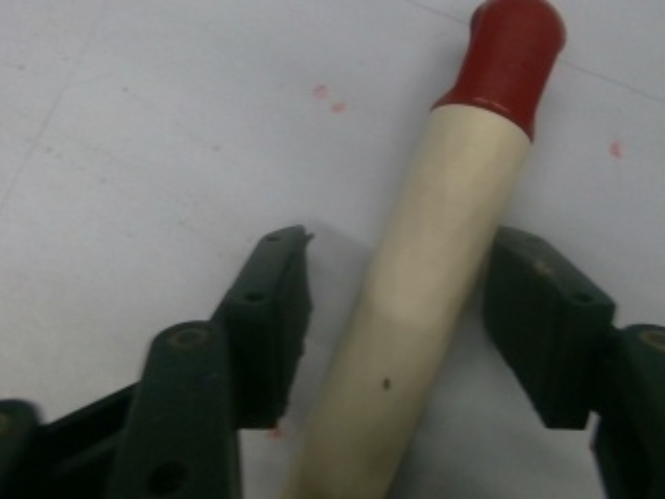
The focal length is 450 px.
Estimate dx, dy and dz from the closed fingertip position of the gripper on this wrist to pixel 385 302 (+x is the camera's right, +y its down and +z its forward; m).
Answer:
(-0.006, 0.003, -0.029)

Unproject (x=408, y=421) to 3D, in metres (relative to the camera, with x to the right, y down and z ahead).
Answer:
(0.014, 0.031, 0.081)

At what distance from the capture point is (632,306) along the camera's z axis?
0.107 m

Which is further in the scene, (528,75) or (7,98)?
(7,98)

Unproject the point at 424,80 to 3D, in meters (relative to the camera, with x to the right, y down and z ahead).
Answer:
(0.024, -0.044, 0.116)

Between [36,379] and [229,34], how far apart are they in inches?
3.86

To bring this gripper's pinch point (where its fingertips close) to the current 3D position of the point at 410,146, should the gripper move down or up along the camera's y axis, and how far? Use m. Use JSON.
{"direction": "up", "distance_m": 0.033}

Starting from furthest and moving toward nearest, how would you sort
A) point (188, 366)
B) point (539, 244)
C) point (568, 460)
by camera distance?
point (568, 460)
point (539, 244)
point (188, 366)

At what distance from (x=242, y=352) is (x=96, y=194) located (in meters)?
0.071

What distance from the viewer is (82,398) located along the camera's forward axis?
0.111 meters

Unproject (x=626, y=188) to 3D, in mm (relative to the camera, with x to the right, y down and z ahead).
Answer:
(75, -16, 110)

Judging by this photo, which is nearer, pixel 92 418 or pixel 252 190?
pixel 92 418

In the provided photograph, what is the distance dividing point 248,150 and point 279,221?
20mm

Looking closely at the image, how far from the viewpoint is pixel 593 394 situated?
0.068m

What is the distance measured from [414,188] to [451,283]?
0.025m

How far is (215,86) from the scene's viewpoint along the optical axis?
0.387 feet

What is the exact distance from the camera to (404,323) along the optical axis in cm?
8.0

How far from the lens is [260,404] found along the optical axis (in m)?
0.072

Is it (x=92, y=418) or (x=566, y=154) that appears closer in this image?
(x=92, y=418)

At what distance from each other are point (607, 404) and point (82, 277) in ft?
0.376

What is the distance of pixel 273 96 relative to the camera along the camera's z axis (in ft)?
0.384

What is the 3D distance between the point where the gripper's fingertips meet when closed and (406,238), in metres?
0.024

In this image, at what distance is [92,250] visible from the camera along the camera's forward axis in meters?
0.115

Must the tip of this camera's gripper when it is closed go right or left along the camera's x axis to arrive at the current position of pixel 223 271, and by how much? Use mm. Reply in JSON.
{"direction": "left", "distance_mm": 43}

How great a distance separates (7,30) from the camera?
0.122 metres

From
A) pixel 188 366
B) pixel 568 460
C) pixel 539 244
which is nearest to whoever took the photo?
pixel 188 366
